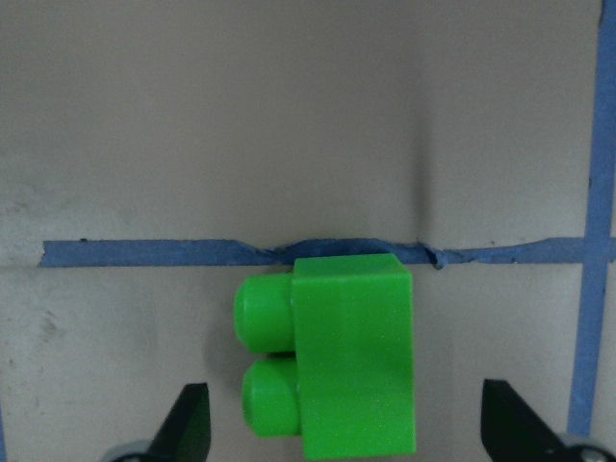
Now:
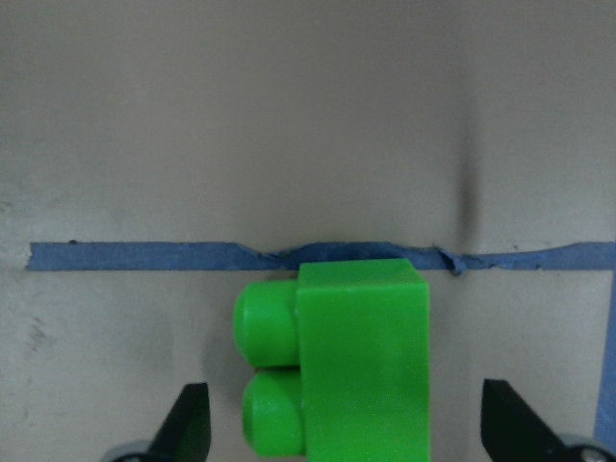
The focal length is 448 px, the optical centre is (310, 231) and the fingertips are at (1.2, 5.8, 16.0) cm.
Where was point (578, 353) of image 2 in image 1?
[553, 341]
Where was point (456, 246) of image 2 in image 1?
[439, 242]
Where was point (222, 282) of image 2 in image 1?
[223, 276]
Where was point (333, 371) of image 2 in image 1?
[326, 356]
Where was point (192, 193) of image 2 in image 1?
[195, 194]
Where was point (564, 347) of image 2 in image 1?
[539, 335]
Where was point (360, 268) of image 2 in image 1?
[350, 262]
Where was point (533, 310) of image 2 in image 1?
[510, 300]
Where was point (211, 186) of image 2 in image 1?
[212, 187]
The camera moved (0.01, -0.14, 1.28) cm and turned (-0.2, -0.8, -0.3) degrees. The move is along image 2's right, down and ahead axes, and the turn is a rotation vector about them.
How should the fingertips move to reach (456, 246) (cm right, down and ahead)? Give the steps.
Match in image 1: (439, 242)
Lens distortion: small, but the point shifts too little to triangulate reliably
Depth by eye: about 15.7 cm
Right of the camera = (x - centre x) * depth / focal length = (456 - 310) * 15.7 / 448 = 5.1 cm
Down from the camera = (y - centre y) * depth / focal length = (246 - 231) * 15.7 / 448 = 0.5 cm
From the fingertips = (right, down, depth) - fingertips = (5.1, 0.5, 15.7) - (1.2, 5.8, 16.0) = (3.9, -5.3, -0.3) cm
Is that point where the fingertips would close? no
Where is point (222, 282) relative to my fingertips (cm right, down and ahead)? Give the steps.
Match in image 1: (223, 276)
Lens distortion: small
Without the rotation = (223, 276) rotated by (0.2, 0.8, 0.3) degrees = (229, 274)
Disparity in y = 274 - 282 = -8 px, too small to triangulate
Depth by eye: about 15.9 cm
Right of the camera = (x - centre x) * depth / focal length = (222 - 310) * 15.9 / 448 = -3.1 cm
Down from the camera = (y - centre y) * depth / focal length = (282 - 231) * 15.9 / 448 = 1.8 cm
From the fingertips = (right, down, depth) - fingertips = (-3.1, 1.8, 15.9) - (1.2, 5.8, 16.0) = (-4.3, -4.0, -0.1) cm
Is that point where the fingertips would close? no
